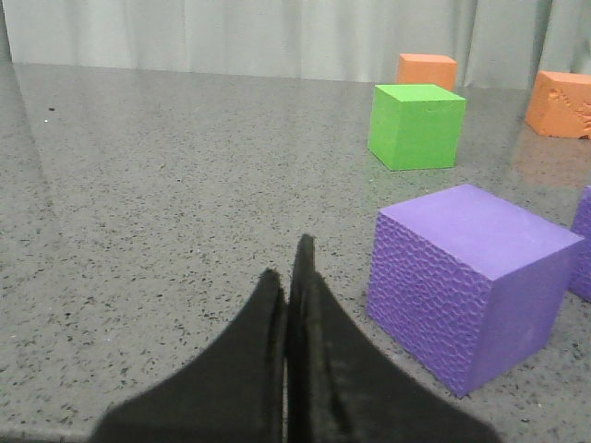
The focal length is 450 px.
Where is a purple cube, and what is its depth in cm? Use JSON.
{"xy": [471, 278], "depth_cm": 16.6}
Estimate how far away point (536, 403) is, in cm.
18.2
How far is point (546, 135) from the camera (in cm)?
50.3
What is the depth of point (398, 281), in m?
0.201
